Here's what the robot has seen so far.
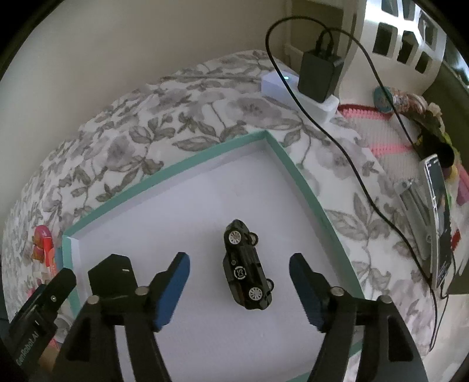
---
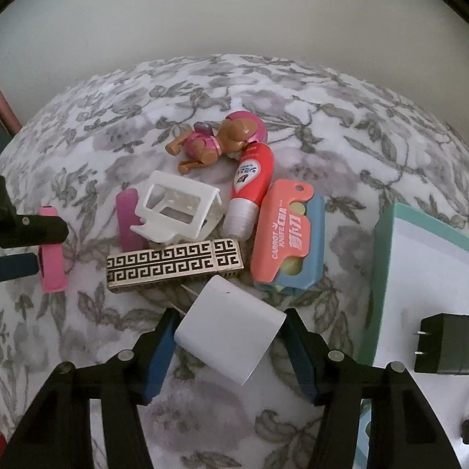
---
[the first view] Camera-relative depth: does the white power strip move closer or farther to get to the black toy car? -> closer
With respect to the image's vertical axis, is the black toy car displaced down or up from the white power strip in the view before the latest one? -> down
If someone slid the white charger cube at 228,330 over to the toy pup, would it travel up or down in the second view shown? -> up
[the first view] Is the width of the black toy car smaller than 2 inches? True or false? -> true
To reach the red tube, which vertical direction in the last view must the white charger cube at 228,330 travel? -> up
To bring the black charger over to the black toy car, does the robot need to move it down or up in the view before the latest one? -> down
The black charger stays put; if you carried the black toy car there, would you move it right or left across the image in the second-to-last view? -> right
